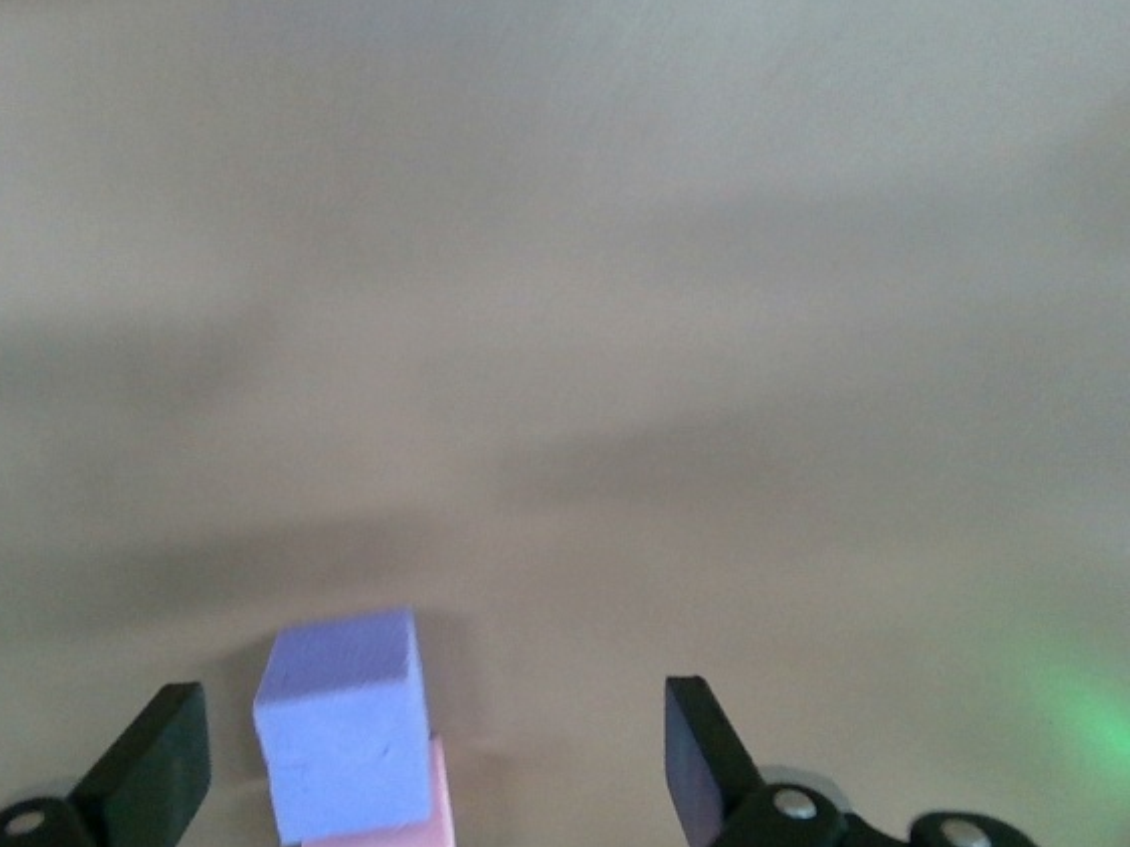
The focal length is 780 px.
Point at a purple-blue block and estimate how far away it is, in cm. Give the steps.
Location: (340, 715)
Endpoints: (326, 622), (360, 831)
Size in the image = √((360 − 326)² + (831 − 622)²) = 212 px
Real size ≈ 8.2 cm
Distance from the camera = focal length × real size / size in the image = 780 × 8.2 / 212 = 30.2 cm
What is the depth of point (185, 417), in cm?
30.5
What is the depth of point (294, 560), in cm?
33.1
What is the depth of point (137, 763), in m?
0.119
